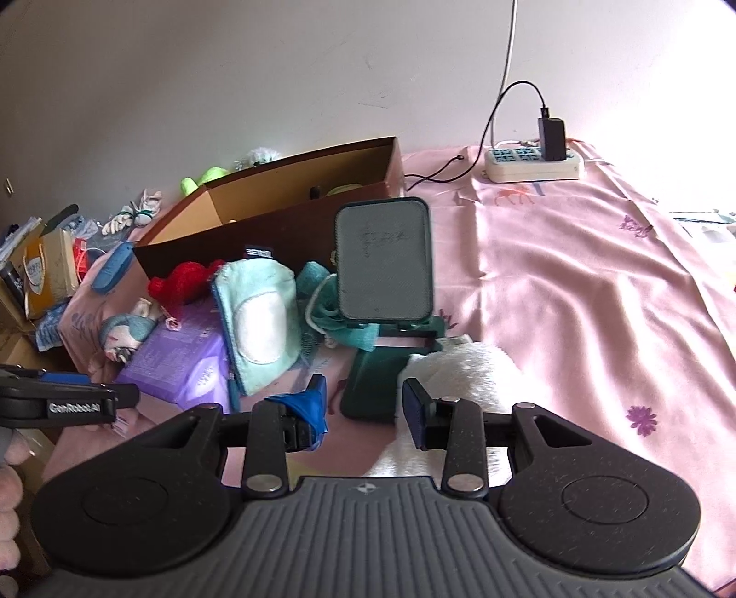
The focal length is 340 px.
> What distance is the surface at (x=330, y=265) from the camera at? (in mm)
Approximately 329 millimeters.
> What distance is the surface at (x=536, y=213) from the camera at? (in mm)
Approximately 404 millimeters.
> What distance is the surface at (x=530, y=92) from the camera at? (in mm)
Approximately 571 millimeters.
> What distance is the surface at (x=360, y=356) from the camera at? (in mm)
Approximately 276 millimeters.
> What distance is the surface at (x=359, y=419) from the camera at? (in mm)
Approximately 238 millimeters.
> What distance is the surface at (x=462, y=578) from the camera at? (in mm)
Approximately 34 millimeters.
